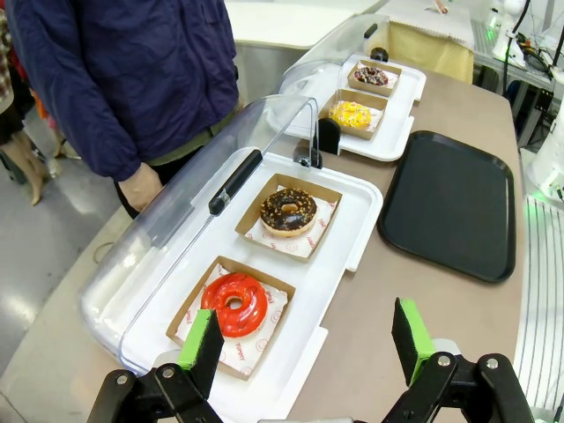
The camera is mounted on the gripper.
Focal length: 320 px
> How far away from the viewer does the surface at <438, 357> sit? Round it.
approx. 0.09 metres
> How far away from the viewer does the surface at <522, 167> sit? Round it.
approx. 0.78 metres
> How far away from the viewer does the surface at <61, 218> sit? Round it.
approx. 1.78 metres
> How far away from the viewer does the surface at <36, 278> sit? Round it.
approx. 1.50 metres
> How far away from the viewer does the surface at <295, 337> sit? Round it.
approx. 0.41 metres
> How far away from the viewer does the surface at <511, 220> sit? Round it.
approx. 0.52 metres
